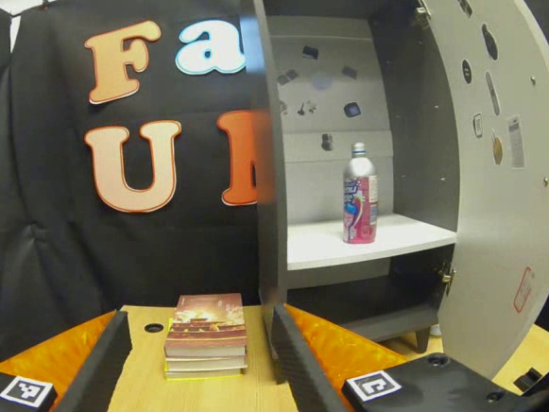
If you measured from the camera, would pixel (240, 66) or the bottle near (358, 197) be closer?
(1) pixel (240, 66)
(2) the bottle near (358, 197)
Answer: 2
Distance of the bottle near (358, 197) relative to pixel (59, 128)?
(1) 180 mm
(2) 955 mm
(3) 547 mm
(4) 314 mm
Answer: 2
I need to know which of pixel (453, 100) and pixel (59, 128) is farther from the camera.
(1) pixel (59, 128)
(2) pixel (453, 100)
Answer: 1
